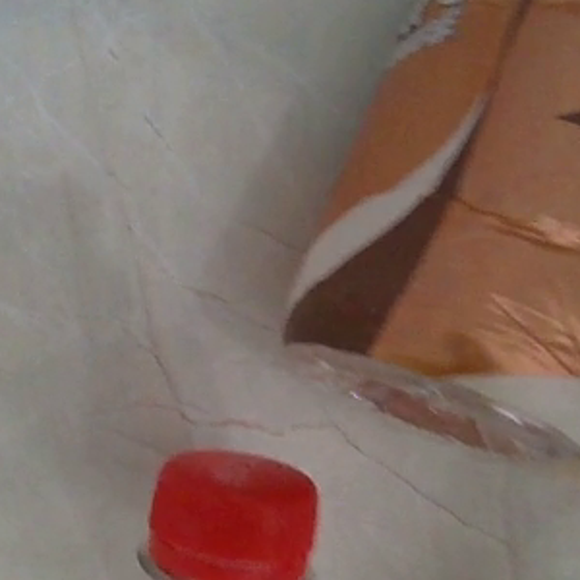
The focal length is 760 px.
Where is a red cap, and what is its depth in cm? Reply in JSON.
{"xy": [232, 517], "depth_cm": 12.5}
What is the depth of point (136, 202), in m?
0.15
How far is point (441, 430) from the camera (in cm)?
15.0
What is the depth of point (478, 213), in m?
0.11
